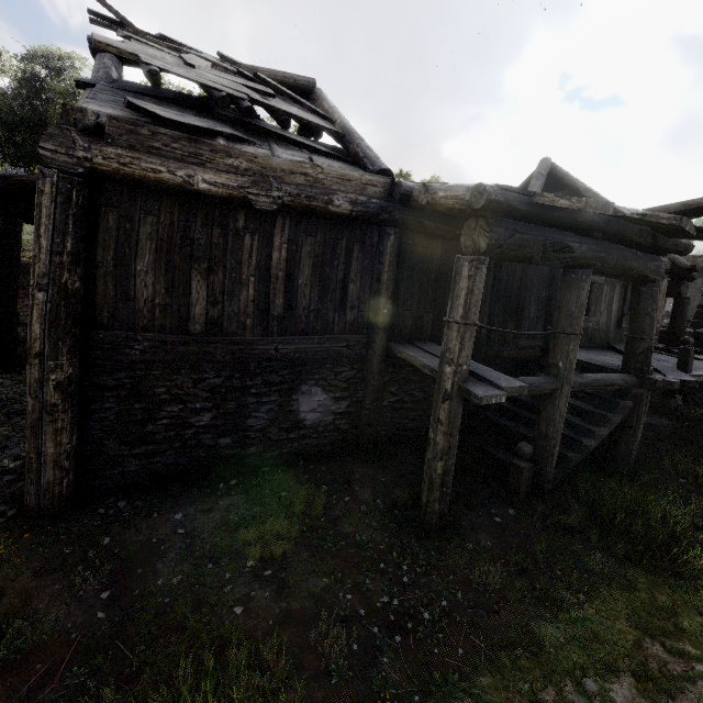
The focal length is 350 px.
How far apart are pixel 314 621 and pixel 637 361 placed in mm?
7280

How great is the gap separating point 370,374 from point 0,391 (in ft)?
25.7

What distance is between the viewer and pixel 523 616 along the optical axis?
4078 millimetres

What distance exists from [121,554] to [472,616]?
441cm

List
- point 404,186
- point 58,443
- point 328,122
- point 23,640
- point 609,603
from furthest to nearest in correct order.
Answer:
point 328,122 > point 404,186 > point 58,443 > point 609,603 > point 23,640

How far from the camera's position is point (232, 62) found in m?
8.55

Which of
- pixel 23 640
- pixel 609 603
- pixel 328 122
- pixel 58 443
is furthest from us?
pixel 328 122

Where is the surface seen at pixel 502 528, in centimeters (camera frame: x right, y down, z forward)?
(238, 279, 553)

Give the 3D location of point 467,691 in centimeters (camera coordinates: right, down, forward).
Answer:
(107, 315, 326)

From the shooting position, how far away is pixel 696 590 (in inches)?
177

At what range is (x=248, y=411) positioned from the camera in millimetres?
6078

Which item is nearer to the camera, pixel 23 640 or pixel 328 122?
pixel 23 640

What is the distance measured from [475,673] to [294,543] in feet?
8.34

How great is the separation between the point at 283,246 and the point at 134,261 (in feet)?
7.17

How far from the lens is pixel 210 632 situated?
3697mm

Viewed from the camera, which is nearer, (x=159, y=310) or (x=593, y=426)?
(x=159, y=310)

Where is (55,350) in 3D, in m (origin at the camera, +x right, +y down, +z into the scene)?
(-3.87, -0.01, 4.59)

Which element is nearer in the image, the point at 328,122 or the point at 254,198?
the point at 254,198

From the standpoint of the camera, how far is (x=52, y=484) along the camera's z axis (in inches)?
191

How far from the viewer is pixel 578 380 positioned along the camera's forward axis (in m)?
6.14

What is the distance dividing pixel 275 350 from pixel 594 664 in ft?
17.8

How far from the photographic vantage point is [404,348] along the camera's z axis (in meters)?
6.60

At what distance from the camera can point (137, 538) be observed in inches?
187
